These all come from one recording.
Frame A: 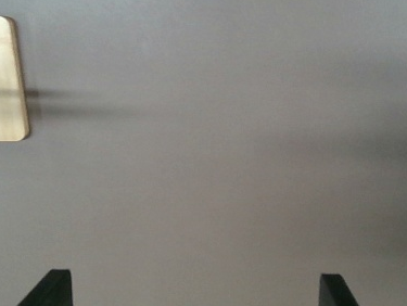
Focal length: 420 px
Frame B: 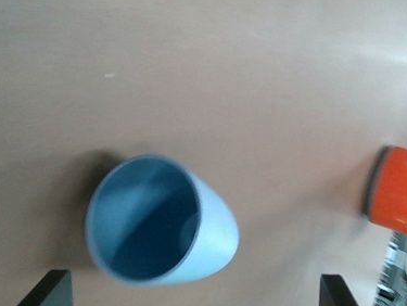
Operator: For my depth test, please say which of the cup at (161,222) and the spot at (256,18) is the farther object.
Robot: spot at (256,18)
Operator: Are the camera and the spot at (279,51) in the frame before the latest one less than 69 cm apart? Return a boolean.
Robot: True
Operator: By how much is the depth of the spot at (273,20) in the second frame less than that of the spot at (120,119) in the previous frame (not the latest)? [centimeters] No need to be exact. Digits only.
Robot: 17
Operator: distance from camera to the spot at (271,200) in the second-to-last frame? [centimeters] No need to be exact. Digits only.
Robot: 57
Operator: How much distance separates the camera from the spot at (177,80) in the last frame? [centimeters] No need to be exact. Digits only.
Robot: 30
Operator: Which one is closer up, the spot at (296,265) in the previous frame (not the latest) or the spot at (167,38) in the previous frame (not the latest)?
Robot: spot at (167,38) in the previous frame (not the latest)
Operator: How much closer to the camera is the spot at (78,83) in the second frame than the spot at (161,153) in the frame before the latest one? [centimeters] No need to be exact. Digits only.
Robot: 33
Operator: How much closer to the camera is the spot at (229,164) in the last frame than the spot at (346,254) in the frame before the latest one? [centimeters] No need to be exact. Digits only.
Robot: 20
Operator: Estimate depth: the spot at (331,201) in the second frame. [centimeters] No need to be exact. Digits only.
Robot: 68
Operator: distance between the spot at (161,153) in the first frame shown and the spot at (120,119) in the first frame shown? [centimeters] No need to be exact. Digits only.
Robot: 7
